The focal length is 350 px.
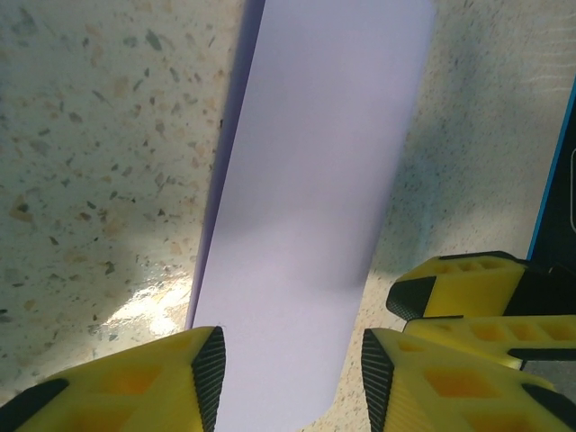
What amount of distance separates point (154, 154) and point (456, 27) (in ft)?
0.641

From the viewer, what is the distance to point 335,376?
197 millimetres

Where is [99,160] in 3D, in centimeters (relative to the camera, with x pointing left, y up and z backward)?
(4.7, 1.4, -8.7)

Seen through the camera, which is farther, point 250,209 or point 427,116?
point 427,116

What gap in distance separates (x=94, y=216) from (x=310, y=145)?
0.269 feet

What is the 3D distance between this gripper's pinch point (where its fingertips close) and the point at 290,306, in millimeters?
61

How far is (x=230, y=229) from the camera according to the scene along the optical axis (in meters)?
0.121

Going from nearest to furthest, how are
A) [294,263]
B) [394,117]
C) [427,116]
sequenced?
[294,263]
[394,117]
[427,116]

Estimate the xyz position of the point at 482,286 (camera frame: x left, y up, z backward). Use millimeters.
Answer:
(-94, -34, -167)

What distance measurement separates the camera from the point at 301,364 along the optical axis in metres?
0.171

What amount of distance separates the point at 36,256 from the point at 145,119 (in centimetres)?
4.3

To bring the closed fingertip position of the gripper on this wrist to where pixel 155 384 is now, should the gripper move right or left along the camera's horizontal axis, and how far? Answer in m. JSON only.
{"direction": "left", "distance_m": 0.025}

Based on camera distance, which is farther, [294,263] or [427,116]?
[427,116]

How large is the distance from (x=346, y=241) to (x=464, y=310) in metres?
0.067

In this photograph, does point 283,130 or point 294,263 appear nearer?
point 283,130

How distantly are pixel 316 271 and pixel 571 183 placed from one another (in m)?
0.572

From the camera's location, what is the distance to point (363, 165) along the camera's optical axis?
0.550ft

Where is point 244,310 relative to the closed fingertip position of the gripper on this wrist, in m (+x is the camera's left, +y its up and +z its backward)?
(0.018, -0.002, -0.042)

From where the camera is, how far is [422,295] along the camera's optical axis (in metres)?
0.170

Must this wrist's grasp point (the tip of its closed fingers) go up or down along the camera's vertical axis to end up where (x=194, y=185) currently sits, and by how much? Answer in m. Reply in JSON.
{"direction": "up", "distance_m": 0.043}

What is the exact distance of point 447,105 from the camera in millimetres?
217

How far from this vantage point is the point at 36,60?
0.243ft

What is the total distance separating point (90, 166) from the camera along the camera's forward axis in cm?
8.6

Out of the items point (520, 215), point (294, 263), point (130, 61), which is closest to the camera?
point (130, 61)

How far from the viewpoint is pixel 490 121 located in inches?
10.96

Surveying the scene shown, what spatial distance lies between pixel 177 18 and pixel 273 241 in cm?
8.0

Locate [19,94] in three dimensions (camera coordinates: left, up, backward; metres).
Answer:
(0.057, 0.026, -0.073)
